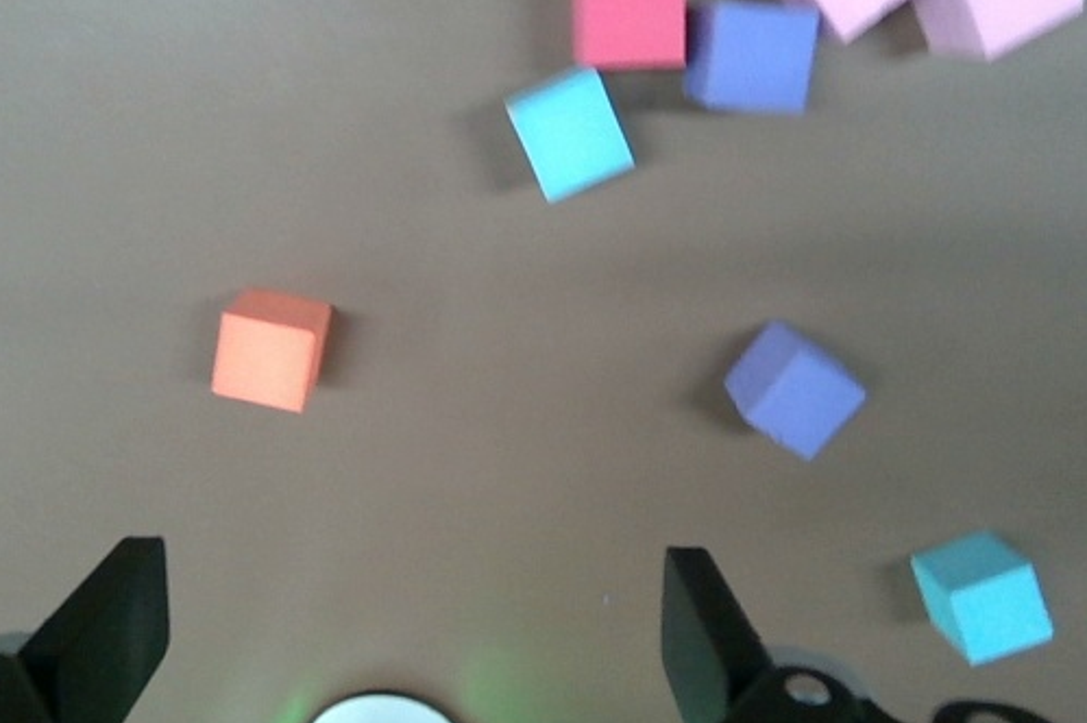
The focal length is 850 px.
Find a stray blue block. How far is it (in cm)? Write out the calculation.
Position in the image: (789, 386)
Opposite edges: (743, 354), (840, 427)
Span in the image = sqrt((840 - 743)^2 + (427 - 354)^2) = 121 px
Actual span: about 8.0 cm
Depth = focal length * actual span / span in the image = 850 * 8.0 / 121 = 56.2 cm
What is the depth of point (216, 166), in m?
0.585
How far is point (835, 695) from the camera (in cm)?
10.3
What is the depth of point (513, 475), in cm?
65.1
